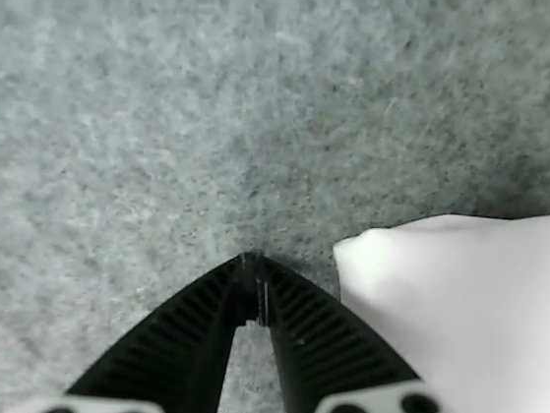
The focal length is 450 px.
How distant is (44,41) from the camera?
0.331ft

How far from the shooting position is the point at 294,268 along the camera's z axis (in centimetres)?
12.4

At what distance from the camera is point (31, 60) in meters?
0.10

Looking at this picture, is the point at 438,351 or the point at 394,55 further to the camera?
the point at 438,351

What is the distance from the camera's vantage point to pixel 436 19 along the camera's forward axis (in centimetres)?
10.0

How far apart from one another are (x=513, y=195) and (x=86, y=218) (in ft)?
0.37

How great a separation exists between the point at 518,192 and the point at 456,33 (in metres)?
0.04

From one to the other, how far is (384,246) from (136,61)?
76 millimetres

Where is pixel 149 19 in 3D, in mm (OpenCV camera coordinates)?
(-28, -42, 99)

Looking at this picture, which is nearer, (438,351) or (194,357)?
(194,357)

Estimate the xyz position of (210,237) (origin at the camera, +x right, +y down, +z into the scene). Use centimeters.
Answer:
(-1.7, 0.8, 12.0)

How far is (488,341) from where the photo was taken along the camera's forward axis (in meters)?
0.12

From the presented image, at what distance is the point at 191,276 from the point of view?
12.5 centimetres

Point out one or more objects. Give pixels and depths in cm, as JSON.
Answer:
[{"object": "white shirt", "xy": [462, 308], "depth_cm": 12.1}]

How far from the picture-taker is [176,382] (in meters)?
0.09

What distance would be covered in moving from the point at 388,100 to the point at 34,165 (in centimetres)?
8.8

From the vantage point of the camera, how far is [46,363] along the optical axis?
13.5cm
